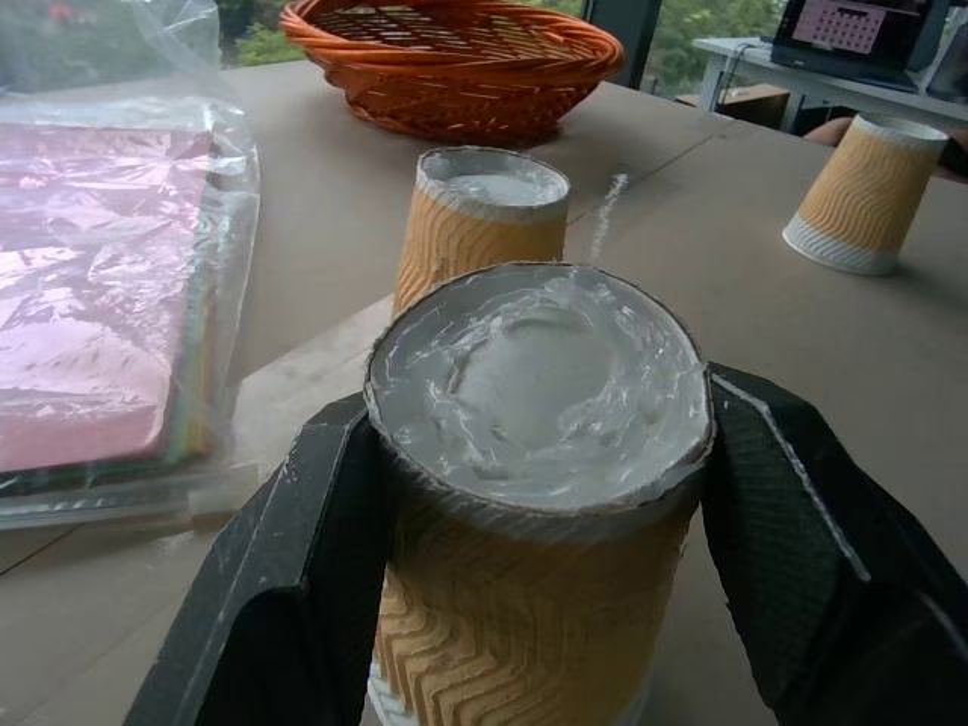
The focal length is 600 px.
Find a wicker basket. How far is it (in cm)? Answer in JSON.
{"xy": [465, 71], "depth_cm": 36.5}
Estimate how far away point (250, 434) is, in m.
0.200
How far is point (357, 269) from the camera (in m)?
0.293
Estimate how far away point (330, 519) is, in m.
0.066
